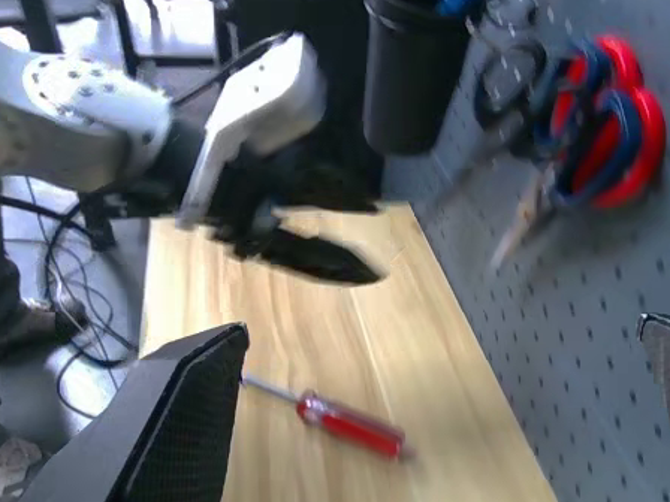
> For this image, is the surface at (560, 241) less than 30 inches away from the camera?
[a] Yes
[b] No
[a] Yes
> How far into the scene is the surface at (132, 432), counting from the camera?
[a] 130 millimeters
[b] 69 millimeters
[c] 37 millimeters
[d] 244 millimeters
[b] 69 millimeters
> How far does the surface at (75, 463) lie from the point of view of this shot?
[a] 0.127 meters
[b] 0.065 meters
[b] 0.065 meters
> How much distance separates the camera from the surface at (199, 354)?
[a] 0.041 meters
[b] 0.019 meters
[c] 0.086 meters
[c] 0.086 meters
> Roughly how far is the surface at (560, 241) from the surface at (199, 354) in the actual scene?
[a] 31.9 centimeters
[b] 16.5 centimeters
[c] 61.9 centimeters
[a] 31.9 centimeters
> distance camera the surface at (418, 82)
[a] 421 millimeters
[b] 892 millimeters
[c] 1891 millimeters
[a] 421 millimeters
